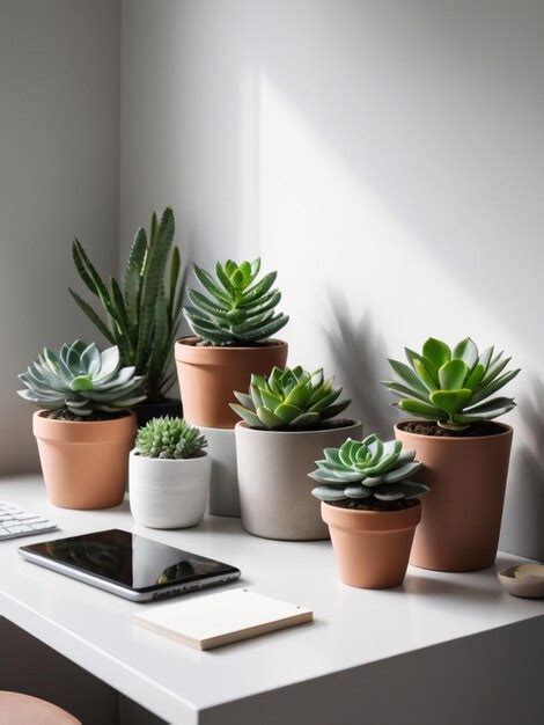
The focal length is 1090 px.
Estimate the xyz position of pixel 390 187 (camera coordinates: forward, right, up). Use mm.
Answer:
(1452, 158, 233)

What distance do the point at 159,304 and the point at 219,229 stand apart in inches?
6.1

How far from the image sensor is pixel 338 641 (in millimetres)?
1054

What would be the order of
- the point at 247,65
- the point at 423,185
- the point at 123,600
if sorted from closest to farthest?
the point at 123,600 → the point at 423,185 → the point at 247,65

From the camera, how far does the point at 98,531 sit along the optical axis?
57.9 inches

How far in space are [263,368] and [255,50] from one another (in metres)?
0.50

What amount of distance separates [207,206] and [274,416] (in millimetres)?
528

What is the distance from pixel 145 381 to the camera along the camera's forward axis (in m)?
1.76

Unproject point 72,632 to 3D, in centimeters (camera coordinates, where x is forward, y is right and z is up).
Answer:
(107, -19, -26)

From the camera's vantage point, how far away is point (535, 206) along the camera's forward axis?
1269mm

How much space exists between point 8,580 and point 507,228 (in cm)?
71

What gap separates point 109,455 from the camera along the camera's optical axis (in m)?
1.59

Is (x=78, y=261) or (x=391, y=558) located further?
(x=78, y=261)

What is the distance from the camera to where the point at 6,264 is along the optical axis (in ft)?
6.05

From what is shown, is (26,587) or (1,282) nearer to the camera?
(26,587)

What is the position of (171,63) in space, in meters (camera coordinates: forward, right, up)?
(1.82, -0.17, 0.50)

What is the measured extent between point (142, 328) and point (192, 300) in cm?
25

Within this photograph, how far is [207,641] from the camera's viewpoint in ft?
3.35

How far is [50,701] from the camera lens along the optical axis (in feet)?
6.20

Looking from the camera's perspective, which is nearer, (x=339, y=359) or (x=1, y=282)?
(x=339, y=359)

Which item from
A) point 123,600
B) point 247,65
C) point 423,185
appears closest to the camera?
point 123,600

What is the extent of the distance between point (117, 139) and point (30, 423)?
0.52 metres

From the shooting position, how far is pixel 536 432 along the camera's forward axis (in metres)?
1.30
